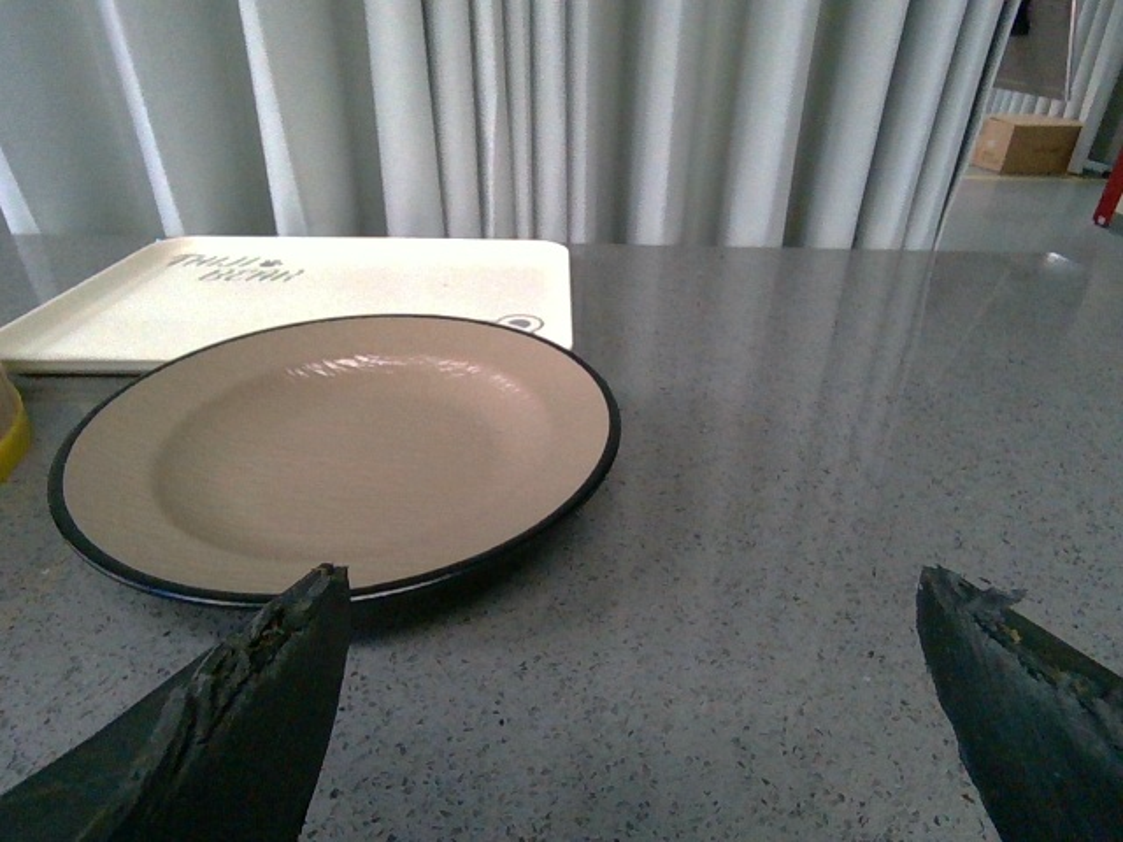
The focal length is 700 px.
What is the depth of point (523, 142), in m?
0.66
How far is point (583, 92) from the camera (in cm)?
62.8
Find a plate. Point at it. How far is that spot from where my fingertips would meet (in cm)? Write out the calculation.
Where the fingertips would meet: pixel (617, 586), depth ~ 10.0 cm
Plate: pixel (332, 448), depth ~ 33.4 cm
Ahead = object depth - fingertip depth = 33.4 - 10.0 = 23.4 cm
Right of the fingertips ~ -11.8 cm
Down from the fingertips ~ -1.4 cm
Total distance = sqrt(ahead**2 + right**2 + down**2) = sqrt(23.4**2 + (-11.8)**2 + (-1.4)**2) = 26.2 cm
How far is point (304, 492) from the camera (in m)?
0.31
